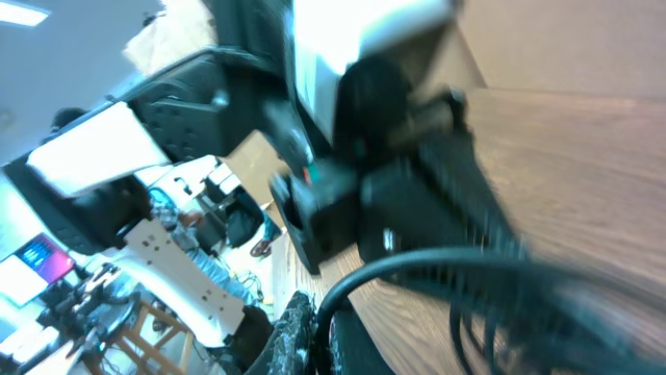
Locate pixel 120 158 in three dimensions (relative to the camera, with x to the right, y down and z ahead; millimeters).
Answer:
(-175, -22, 279)

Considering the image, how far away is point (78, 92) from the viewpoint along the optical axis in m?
3.04

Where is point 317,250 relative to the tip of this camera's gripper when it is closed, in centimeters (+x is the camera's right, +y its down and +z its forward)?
(-0.5, -0.6, 5.4)

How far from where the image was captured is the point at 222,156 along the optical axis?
0.22 meters

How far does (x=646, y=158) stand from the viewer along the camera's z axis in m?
0.48

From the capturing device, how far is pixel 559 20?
634 millimetres

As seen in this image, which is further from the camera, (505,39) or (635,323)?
(505,39)

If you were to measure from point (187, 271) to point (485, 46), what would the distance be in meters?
0.89

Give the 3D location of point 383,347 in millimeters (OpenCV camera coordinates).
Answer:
(79, 239, 499)

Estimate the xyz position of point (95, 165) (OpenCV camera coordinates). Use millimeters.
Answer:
(-209, -18, 298)

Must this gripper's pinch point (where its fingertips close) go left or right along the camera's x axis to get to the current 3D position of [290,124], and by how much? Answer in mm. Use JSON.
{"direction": "left", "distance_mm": 21}

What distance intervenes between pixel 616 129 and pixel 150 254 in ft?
2.41

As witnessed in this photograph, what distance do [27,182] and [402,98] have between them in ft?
1.24

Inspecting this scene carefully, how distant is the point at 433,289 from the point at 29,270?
2.86 meters

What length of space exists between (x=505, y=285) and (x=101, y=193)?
0.40 metres

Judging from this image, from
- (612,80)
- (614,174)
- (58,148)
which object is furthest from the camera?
(612,80)

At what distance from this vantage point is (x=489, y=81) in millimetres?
978

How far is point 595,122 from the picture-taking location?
1.990 ft

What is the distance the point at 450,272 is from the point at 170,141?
19.9 cm

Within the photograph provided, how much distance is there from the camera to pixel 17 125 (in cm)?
302.4

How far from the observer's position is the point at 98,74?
9.953ft

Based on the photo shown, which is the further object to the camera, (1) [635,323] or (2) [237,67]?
(1) [635,323]

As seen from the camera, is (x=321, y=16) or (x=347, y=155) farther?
(x=347, y=155)

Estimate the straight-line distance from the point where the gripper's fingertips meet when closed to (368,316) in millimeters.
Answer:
511

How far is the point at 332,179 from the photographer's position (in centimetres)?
12.8

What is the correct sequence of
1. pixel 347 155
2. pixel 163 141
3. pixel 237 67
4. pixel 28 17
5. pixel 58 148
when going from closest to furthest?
1. pixel 347 155
2. pixel 237 67
3. pixel 163 141
4. pixel 58 148
5. pixel 28 17

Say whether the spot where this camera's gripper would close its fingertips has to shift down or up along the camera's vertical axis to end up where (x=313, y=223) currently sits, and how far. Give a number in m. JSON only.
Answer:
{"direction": "up", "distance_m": 0.020}
